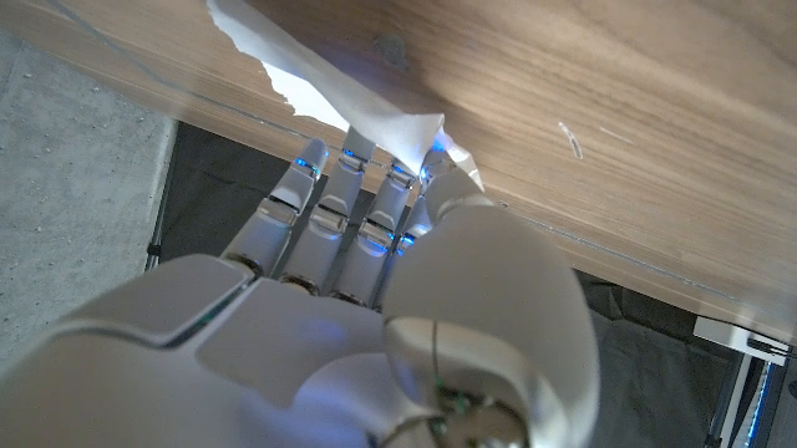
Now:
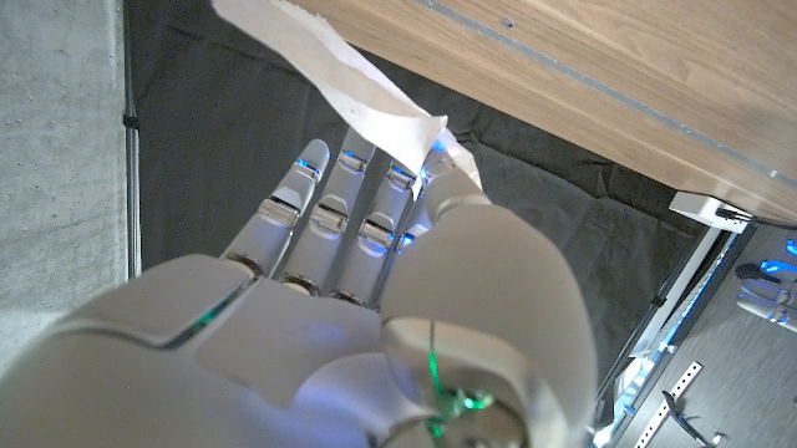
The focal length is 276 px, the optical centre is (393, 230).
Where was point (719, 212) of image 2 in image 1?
[750, 343]
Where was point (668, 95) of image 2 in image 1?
[665, 262]
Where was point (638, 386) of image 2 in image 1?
out of view
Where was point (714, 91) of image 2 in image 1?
[711, 268]
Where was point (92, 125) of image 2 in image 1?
[118, 256]
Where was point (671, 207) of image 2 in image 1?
[697, 333]
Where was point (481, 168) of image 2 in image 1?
hidden
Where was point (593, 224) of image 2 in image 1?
[614, 348]
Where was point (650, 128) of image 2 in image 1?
[654, 276]
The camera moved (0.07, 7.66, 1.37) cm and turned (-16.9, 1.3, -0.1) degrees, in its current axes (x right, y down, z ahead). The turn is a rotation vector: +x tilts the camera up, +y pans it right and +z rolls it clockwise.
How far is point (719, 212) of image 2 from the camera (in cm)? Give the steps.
Match in image 1: (750, 343)
Lens distortion: small, but non-square pixels can throw off triangulation
Depth: about 62.6 cm
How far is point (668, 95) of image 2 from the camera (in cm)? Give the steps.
Match in image 1: (665, 262)
Lens distortion: small, but non-square pixels can throw off triangulation
Depth: about 29.9 cm
